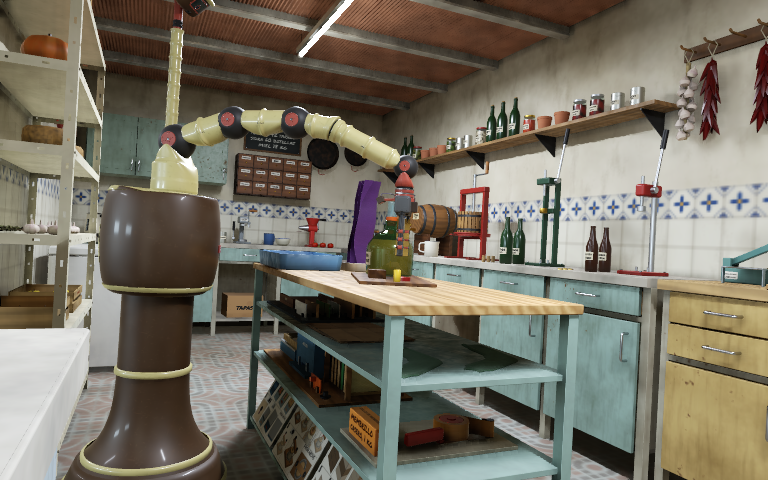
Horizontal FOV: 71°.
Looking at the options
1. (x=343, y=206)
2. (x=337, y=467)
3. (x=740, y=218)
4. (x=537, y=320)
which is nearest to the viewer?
(x=337, y=467)

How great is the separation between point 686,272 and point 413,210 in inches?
70.02

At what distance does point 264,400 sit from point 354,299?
1.522 m

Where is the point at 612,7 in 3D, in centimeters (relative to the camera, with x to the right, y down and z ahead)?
(140.3, -142.8, 331.3)

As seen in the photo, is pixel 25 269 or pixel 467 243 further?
pixel 467 243

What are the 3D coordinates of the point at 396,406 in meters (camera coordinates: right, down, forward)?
(0.029, 0.389, 1.261)

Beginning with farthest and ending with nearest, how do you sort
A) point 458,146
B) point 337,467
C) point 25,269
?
point 458,146 > point 25,269 > point 337,467

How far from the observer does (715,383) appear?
1998 mm

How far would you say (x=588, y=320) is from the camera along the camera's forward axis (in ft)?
8.460

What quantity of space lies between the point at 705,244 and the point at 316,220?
12.708 ft

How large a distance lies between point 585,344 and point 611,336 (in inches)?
6.57

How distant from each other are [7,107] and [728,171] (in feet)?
11.592

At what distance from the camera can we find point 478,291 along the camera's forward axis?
1738 mm

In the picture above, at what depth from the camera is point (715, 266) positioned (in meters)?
2.634

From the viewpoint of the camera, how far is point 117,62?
16.311 feet

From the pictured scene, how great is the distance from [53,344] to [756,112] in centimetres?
282.5

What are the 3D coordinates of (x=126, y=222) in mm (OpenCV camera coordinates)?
(-831, -56, 1741)

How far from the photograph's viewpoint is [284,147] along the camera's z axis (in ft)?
19.759

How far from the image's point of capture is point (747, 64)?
100.07 inches

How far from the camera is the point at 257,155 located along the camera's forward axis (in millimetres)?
5708

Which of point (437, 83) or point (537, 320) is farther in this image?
point (437, 83)

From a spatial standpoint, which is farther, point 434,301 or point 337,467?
point 337,467

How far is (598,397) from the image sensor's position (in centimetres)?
249.9
